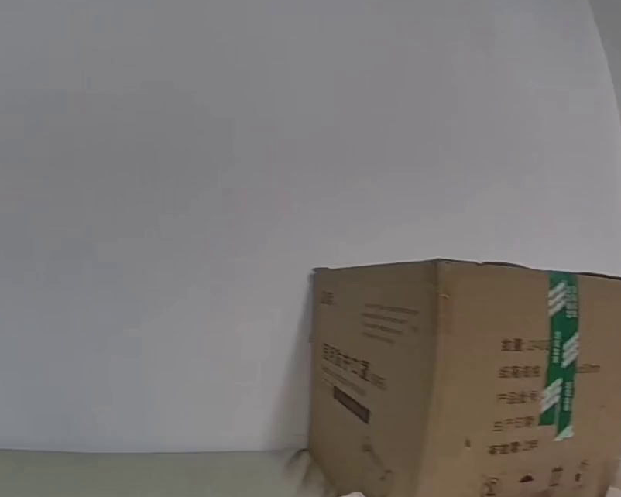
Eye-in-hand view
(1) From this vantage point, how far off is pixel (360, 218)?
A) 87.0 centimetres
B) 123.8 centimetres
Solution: B
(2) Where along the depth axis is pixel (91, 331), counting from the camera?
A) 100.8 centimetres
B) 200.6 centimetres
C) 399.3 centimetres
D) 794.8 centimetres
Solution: A
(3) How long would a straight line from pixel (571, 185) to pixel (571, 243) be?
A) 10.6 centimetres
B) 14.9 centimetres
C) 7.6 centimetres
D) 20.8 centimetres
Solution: D
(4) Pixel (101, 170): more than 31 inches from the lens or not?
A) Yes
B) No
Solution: A
